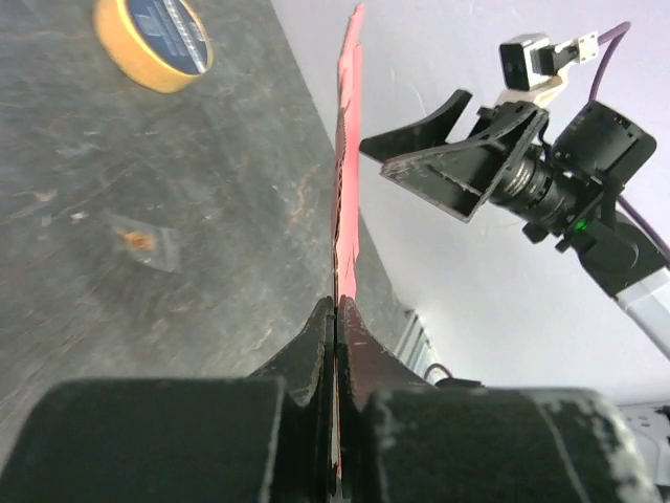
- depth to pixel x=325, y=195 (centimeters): 65
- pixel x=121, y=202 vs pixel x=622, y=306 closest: pixel x=121, y=202
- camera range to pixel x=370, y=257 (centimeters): 74
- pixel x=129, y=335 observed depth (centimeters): 31
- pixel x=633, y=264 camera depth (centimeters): 36
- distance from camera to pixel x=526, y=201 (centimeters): 38
